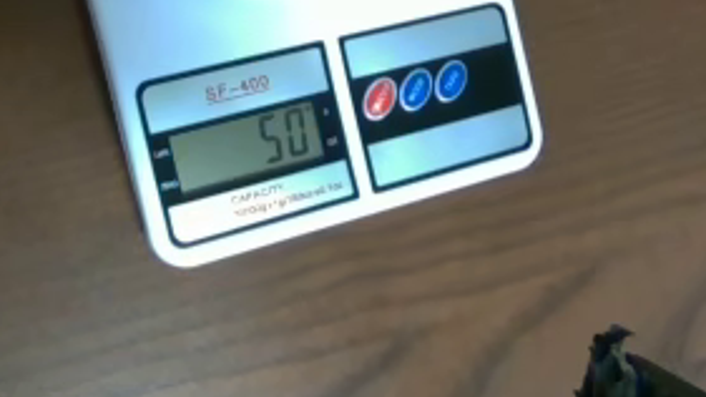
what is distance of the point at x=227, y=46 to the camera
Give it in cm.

around 26.4 cm

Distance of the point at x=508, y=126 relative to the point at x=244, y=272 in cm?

around 10.9 cm

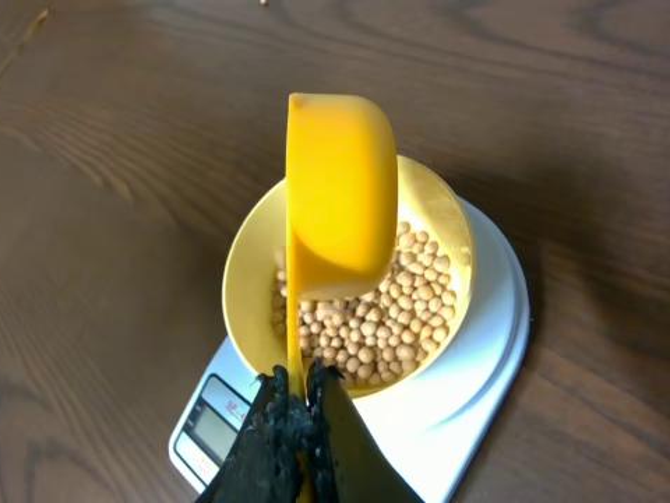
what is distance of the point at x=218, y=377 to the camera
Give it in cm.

around 27.4 cm

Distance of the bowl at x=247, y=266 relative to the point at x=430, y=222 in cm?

around 9.5 cm

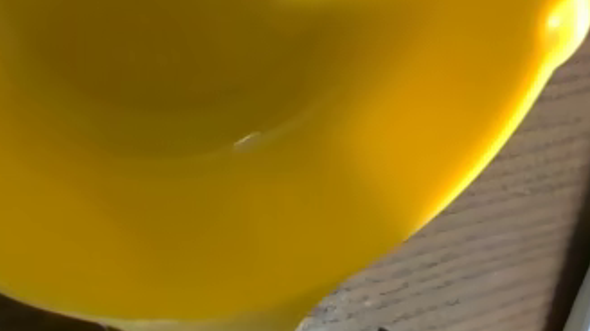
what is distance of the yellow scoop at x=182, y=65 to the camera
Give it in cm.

around 7.2 cm

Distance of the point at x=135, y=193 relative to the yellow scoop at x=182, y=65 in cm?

around 1.7 cm

